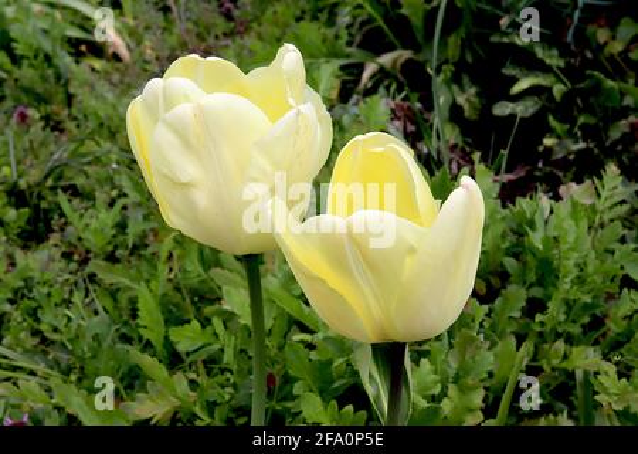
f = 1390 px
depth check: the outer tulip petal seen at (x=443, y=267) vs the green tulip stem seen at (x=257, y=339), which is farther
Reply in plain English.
Farther: the green tulip stem

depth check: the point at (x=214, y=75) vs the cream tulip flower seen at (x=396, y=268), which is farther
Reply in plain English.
Farther: the point at (x=214, y=75)

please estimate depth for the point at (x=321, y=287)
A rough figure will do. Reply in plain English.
I'd say 17 inches.

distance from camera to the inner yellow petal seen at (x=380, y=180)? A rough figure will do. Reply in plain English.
18 inches, roughly.

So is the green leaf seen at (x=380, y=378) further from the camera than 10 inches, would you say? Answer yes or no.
yes

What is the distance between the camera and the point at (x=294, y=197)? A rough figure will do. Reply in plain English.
The depth is 18 inches.

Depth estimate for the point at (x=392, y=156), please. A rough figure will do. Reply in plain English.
Its depth is about 18 inches.

